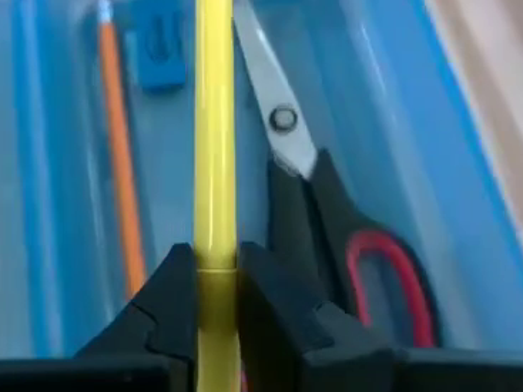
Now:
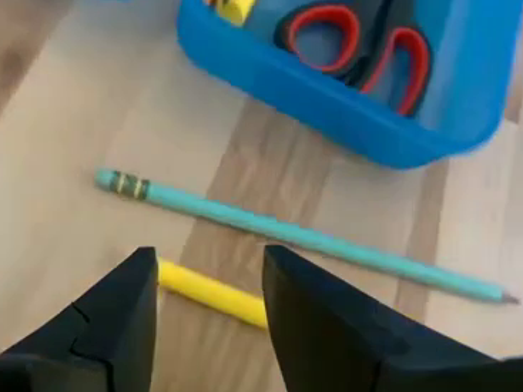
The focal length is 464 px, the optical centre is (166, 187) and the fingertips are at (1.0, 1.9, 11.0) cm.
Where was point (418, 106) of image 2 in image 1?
[437, 329]
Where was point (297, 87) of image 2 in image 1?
out of view
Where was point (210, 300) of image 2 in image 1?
out of view
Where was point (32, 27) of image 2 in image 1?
out of view
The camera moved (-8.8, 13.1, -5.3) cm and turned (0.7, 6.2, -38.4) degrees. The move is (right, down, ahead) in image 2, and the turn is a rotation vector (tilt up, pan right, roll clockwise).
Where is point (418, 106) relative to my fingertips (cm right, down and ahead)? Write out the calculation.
In image 1: (437, 329)
Lens distortion: small
With the camera's turn undone = (437, 329) rotated by (-0.7, -6.2, 38.4) degrees = (238, 446)
Shift in y = 446 - 106 = 340 px
Pixels from centre = 446 - 187 = 259 px
Depth = (focal length * move down - pixels from centre * move ahead) / shift = (464 * 13.1 - 259 * (-5.3)) / 340 = (6078.4 - (-1372.7)) / 340 = 7451.1 / 340 = 21.9 cm
Right of the camera = (x - centre x) * depth / focal length = (418 - 166) * 21.9 / 464 = 11.9 cm
Down from the camera = (y - centre y) * depth / focal length = (106 - 187) * 21.9 / 464 = -3.8 cm
From the fingertips = (right, down, depth) - fingertips = (11.9, -3.8, 21.9) - (1.0, 1.9, 11.0) = (10.9, -5.7, 10.9) cm
Would the fingertips close on that exact spot? no
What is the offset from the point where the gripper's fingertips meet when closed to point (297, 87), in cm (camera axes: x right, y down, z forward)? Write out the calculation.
In image 1: out of view, so can't triangulate
Depth: about 18.4 cm
Right of the camera = (x - centre x) * depth / focal length = (297 - 166) * 18.4 / 464 = 5.2 cm
Down from the camera = (y - centre y) * depth / focal length = (87 - 187) * 18.4 / 464 = -4.0 cm
From the fingertips = (right, down, depth) - fingertips = (5.2, -4.0, 18.4) - (1.0, 1.9, 11.0) = (4.2, -5.9, 7.4) cm
Would the fingertips close on that exact spot? no
